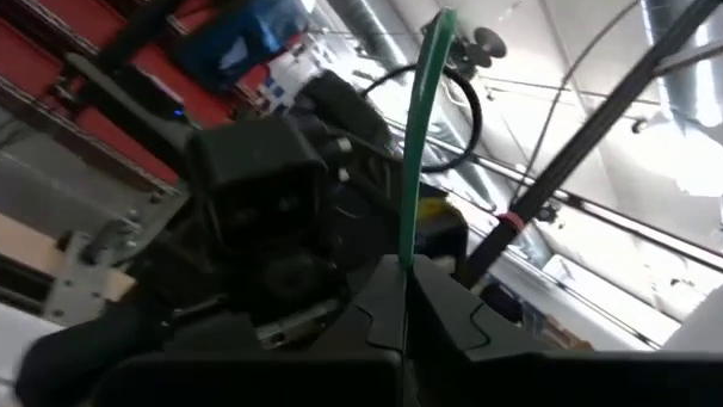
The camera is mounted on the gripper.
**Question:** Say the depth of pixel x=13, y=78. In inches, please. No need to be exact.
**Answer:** 64 inches, roughly.

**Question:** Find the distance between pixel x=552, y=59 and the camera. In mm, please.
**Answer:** The depth is 3250 millimetres.

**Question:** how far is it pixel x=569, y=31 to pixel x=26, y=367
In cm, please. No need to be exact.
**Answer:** That's roughly 353 centimetres.

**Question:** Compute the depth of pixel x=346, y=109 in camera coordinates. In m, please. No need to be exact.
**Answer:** 0.24 metres, roughly.

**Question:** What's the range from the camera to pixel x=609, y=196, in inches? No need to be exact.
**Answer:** 162 inches, roughly.

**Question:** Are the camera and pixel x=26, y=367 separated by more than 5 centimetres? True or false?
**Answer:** True.

